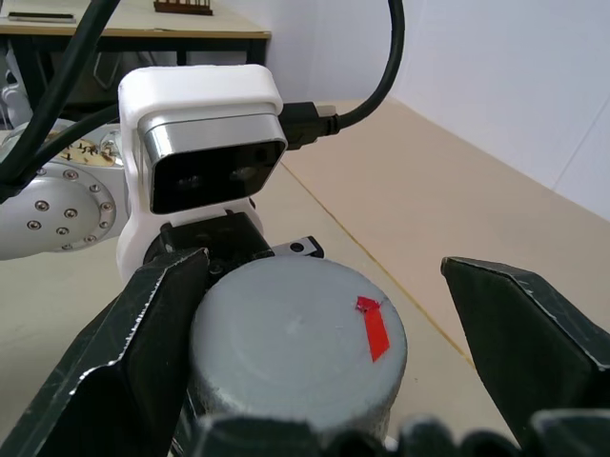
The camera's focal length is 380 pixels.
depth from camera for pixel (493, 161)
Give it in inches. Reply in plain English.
The distance between the lens and pixel (493, 161) is 26.4 inches.

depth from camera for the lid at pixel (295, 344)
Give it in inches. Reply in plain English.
The distance between the lens and the lid at pixel (295, 344) is 3.0 inches.

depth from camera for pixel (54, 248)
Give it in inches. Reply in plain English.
The distance between the lens and pixel (54, 248) is 7.4 inches.

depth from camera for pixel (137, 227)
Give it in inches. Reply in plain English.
The distance between the lens and pixel (137, 227) is 5.7 inches.

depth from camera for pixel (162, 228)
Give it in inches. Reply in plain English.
The distance between the lens and pixel (162, 228) is 5.7 inches.

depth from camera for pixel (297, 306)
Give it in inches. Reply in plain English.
The distance between the lens and pixel (297, 306) is 3.3 inches.

